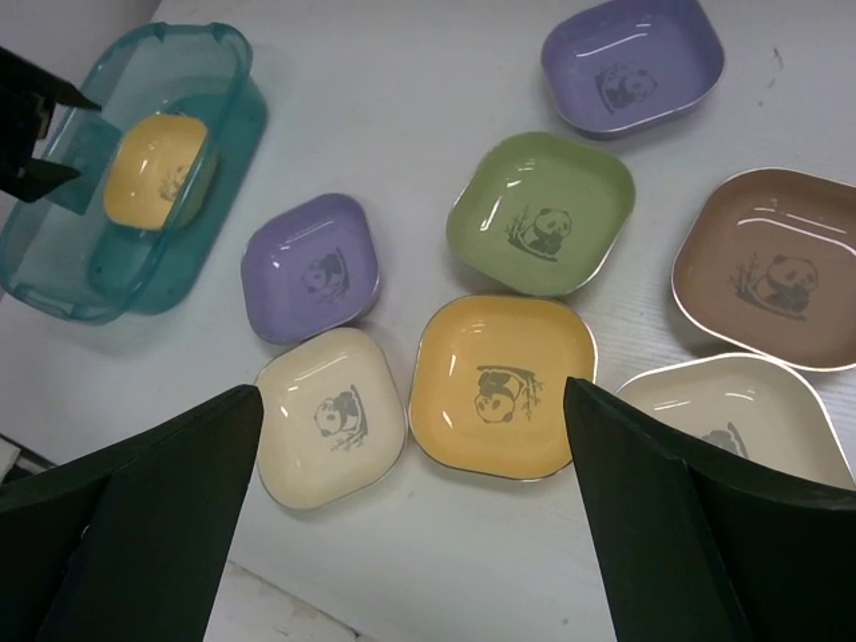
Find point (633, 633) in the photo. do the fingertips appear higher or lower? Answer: Higher.
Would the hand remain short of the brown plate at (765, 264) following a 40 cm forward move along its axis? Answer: No.
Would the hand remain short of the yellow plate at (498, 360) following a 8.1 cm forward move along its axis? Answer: Yes.
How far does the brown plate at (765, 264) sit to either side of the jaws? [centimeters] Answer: 26.6 cm right.
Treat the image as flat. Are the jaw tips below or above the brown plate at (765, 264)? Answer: Below.
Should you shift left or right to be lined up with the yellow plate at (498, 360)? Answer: Right.
